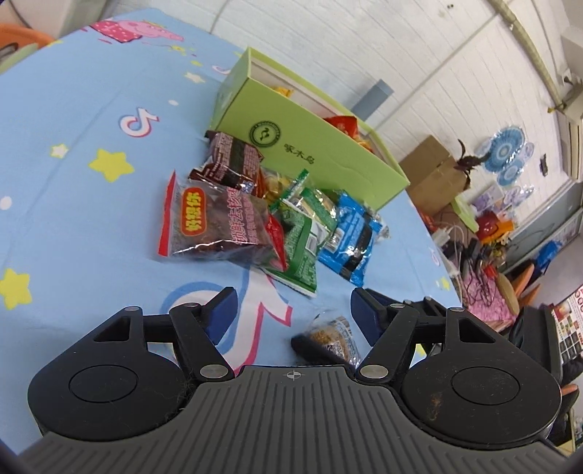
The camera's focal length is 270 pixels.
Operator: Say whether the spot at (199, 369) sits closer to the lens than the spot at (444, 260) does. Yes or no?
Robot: Yes.
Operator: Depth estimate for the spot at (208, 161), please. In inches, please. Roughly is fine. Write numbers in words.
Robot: Nine inches.
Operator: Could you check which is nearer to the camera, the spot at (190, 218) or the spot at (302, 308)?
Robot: The spot at (190, 218).
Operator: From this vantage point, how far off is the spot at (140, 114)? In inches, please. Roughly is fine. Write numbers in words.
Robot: Ten inches.
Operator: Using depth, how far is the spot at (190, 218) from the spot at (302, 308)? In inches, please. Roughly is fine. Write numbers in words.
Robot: Five inches.
